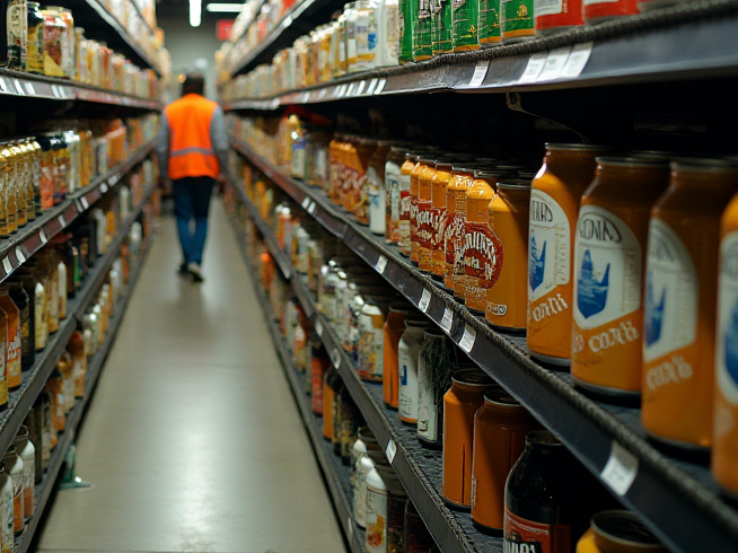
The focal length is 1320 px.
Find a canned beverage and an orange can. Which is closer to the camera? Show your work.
Canned beverage: at (614, 274), depth ≈ 85.2 cm
Orange can: at (684, 301), depth ≈ 76.5 cm
Comparison: 76.5 < 85.2
Closer to the camera: orange can
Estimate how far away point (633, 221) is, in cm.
84.9
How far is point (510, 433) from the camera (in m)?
1.101
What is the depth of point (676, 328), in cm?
77.0
